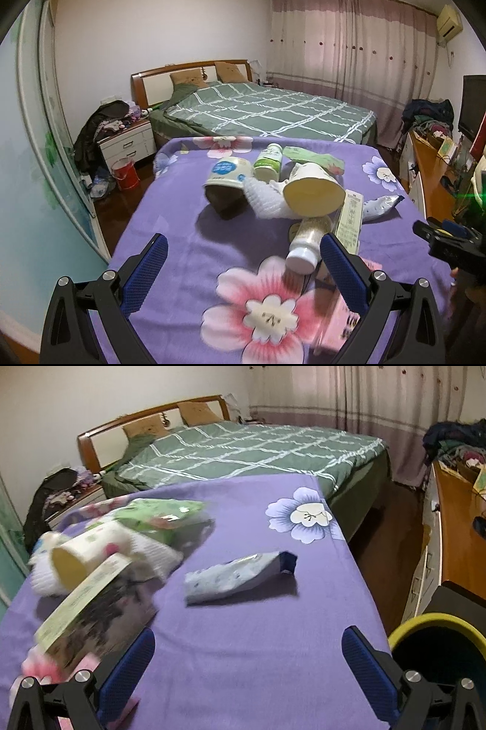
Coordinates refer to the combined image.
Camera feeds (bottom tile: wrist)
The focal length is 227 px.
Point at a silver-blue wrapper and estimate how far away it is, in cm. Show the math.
Pixel: (234, 575)
Edges: (184, 592), (296, 560)
Span in pixels = √((296 − 184)² + (592 − 560)²) = 116 px
Actual span ≈ 12.1 cm
Distance from the camera = focal length × actual span / span in pixels = 227 × 12.1 / 116 = 23.7 cm
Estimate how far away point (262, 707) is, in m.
0.148
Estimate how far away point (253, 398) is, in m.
2.714
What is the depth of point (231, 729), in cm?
13.6
